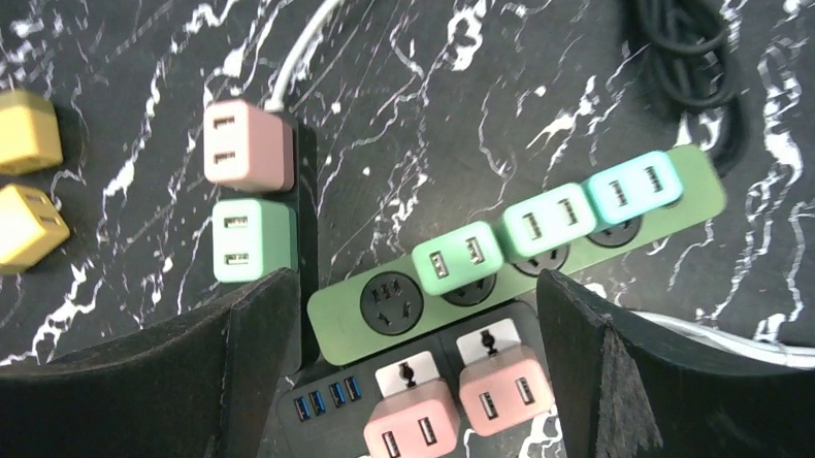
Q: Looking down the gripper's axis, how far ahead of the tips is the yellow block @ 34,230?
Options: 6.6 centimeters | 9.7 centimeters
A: 9.7 centimeters
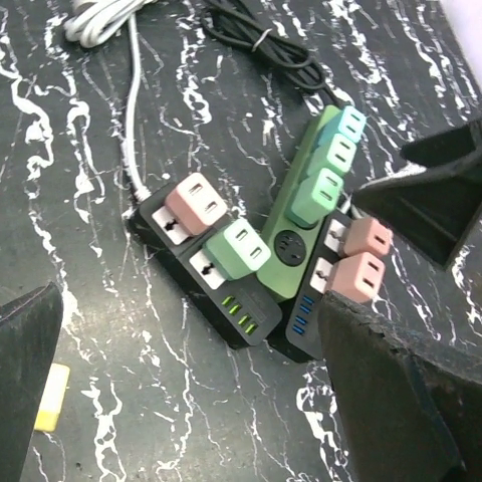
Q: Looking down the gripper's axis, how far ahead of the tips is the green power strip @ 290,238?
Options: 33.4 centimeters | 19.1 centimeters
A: 19.1 centimeters
